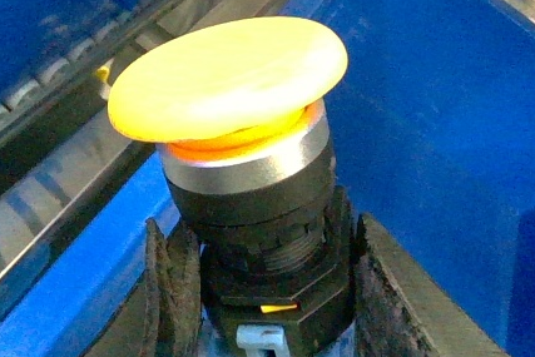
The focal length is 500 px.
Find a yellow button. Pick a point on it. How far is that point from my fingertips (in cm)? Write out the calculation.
Where the fingertips would meet: at (276, 232), depth ~ 10.0 cm
Yellow button: at (229, 77), depth ~ 7.6 cm
Forward = object depth - fingertip depth = 7.6 - 10.0 = -2.4 cm
Right of the fingertips ~ -0.9 cm
Down from the fingertips ~ -2.9 cm
Distance = sqrt(forward**2 + right**2 + down**2) = sqrt((-2.4)**2 + (-0.9)**2 + (-2.9)**2) = 3.9 cm
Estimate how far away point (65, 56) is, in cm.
45.5
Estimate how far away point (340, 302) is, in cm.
8.5
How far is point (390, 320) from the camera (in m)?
0.076
